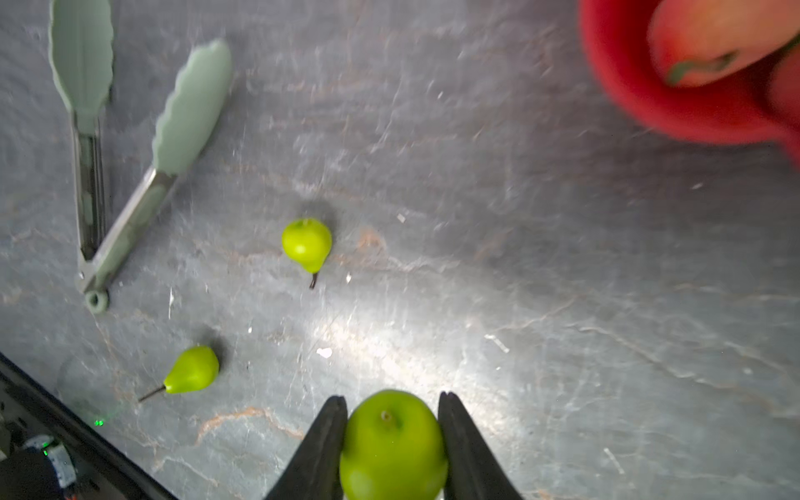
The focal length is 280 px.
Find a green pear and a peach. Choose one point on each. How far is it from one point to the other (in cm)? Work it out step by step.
Green pear: pixel (306, 238), depth ≈ 16.9 cm
Peach: pixel (706, 37), depth ≈ 10.1 cm
Difference in the image plane ≈ 17.7 cm
Depth difference = 16.9 − 10.1 = 6.8 cm
Total distance = √(difference in the image plane² + depth difference²) = √(17.7² + 6.8²) = 19.0 cm
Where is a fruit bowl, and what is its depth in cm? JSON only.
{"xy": [718, 113], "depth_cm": 10.3}
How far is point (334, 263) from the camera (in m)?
0.194
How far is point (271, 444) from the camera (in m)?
0.219
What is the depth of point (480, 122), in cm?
16.3
